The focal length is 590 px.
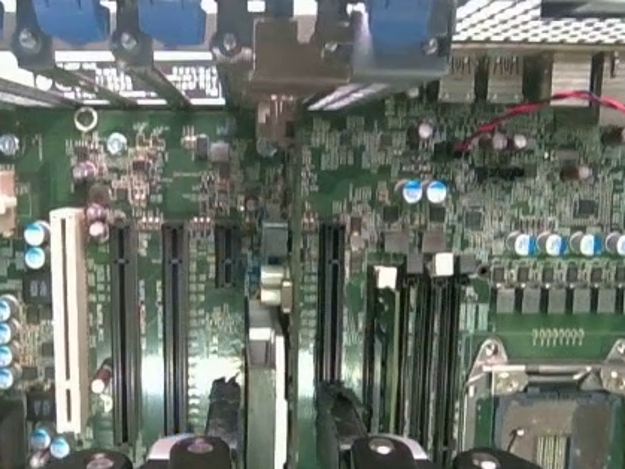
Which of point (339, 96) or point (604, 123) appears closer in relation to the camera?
point (339, 96)

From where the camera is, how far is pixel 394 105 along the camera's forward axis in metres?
0.231

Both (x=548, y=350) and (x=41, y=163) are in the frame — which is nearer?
(x=41, y=163)

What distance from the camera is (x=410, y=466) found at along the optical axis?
102 mm

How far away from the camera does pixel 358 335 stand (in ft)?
0.788

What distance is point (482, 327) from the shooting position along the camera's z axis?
0.811ft

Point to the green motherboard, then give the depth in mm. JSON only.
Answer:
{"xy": [181, 175], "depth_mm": 224}

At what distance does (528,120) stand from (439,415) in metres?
0.124

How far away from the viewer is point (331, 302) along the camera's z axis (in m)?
0.232

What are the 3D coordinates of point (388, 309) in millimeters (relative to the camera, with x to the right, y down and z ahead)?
(27, 27, 220)

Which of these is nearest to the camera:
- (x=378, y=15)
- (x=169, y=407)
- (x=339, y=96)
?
(x=378, y=15)

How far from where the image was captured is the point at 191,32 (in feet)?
0.350

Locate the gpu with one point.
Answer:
(263,451)

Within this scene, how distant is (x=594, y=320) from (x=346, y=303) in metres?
0.103

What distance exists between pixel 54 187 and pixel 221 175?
0.213 feet

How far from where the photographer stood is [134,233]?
0.224 metres

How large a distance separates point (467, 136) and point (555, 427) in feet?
0.414

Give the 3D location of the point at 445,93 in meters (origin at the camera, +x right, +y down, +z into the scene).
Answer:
(0.048, -0.051, 0.218)

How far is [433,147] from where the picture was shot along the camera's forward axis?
0.235m
